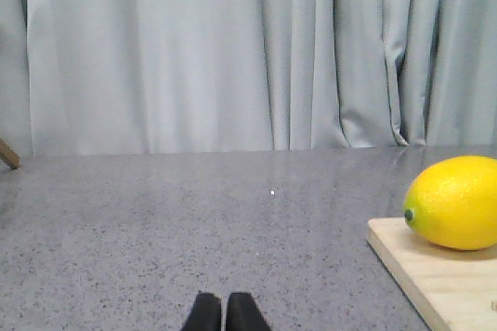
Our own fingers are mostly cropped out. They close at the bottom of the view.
Is the lemon located at the right of the gripper, in this picture? Yes or no?
Yes

At what distance from the camera does the lemon appear? I need it in mm. Reply in plain English.
The lemon is at a depth of 302mm.

Where along the depth axis is the wooden board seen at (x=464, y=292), counting from the camera? I need it in mm. Reply in plain English.
Measured from the camera, the wooden board is 281mm away.

how much left or right till im lined up with the wooden board
I need it in mm. Reply in plain English.
In the left-right direction, the wooden board is displaced from the claw by 148mm right.

